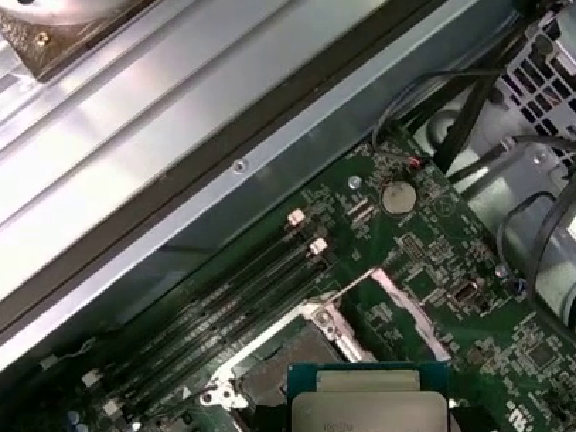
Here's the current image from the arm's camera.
What is the depth value of the point at (404, 140), in meters? Tell me briefly. -> Estimated at 0.332 meters.
Range to the point at (353, 194), in meters? Tell me briefly. -> 0.332 meters or so.
How far would I have to move to get from the point at (353, 194) to the point at (319, 196) in a straight line, in meters? Tell me briefly. -> Just about 0.020 meters.
depth of the point at (493, 169)
Answer in meters. Answer in a sentence. -> It's 0.338 meters away.
Report the point-to-point distance between the point at (142, 357) and the point at (477, 170). Answer in meters. Tell me briefly. -> About 0.231 meters apart.
Say the depth of the point at (477, 170). Answer in meters. Tell me briefly. -> 0.340 meters from the camera.
Find out if the point at (142, 357) is farther than 0.2 meters from the camera
Yes or no? -> Yes.
